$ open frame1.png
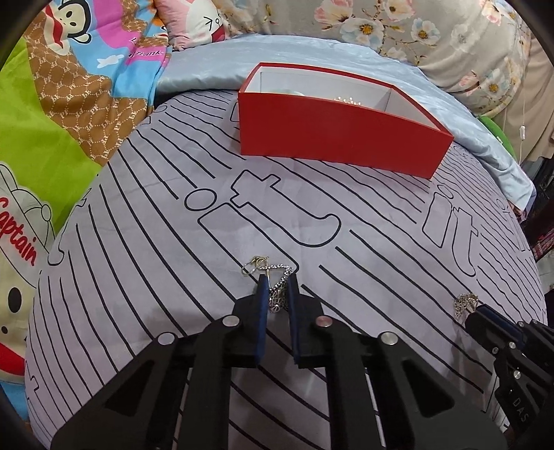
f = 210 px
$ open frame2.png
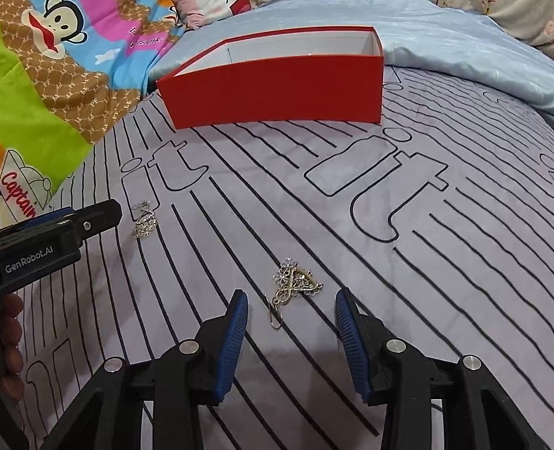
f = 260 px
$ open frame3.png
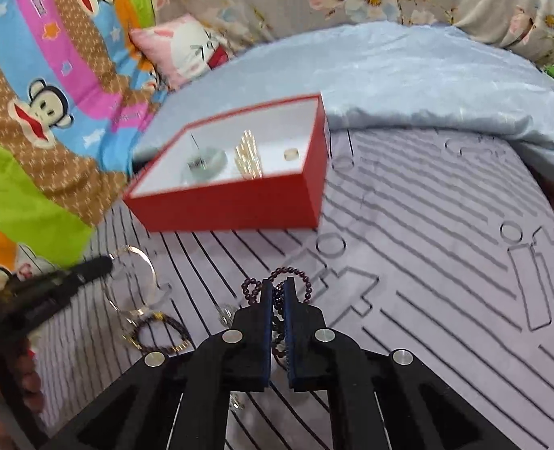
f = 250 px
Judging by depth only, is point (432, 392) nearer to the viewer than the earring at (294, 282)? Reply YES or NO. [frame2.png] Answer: YES
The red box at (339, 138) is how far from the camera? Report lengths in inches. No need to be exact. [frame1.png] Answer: 7 in
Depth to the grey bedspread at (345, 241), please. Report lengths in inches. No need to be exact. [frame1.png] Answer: 6 in
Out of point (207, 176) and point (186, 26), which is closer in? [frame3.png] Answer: point (207, 176)
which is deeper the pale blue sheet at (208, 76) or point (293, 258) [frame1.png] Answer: the pale blue sheet at (208, 76)
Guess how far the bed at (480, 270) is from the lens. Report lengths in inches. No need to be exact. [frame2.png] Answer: 5 in
